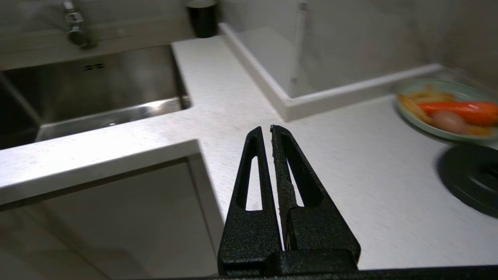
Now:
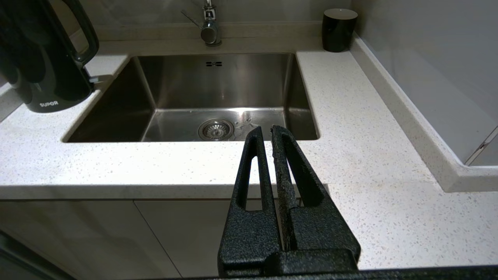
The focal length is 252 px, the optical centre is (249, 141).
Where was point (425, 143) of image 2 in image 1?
[269, 91]
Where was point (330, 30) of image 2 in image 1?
[195, 19]
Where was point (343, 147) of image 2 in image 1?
[211, 109]
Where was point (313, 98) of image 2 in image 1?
[187, 77]
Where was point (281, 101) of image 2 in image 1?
[173, 91]
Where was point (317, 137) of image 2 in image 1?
[190, 106]
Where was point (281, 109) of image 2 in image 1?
[176, 98]
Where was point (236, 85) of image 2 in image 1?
[124, 84]
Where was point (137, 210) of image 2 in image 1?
[29, 215]
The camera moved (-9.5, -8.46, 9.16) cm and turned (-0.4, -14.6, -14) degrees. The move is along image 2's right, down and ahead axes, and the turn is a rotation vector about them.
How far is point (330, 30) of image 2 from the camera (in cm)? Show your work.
Same point in image 1: (195, 19)
Lens distortion: small
With the camera's turn undone = (195, 19) rotated by (0.4, 14.6, 14) degrees = (290, 16)
Parallax in x = 290 - 330 = -40 px
Pixels from centre = 290 - 249 = 41 px
Depth = (focal length · move right - pixels from centre · move ahead) / parallax = (252 · (-9.5) - 41 · 9.16) / (-40) = (-2394 - 375.56) / (-40) = -2769.56 / (-40) = 69.2 cm
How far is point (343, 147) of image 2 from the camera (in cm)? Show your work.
Same point in image 1: (211, 109)
Lens distortion: small
With the camera's turn undone = (211, 109) rotated by (0.4, 14.6, 14) degrees = (284, 107)
Parallax in x = 284 - 343 = -59 px
Pixels from centre = 284 - 249 = 35 px
Depth = (focal length · move right - pixels from centre · move ahead) / parallax = (252 · (-9.5) - 35 · 9.16) / (-59) = (-2394 - 320.6) / (-59) = -2714.6 / (-59) = 46.0 cm
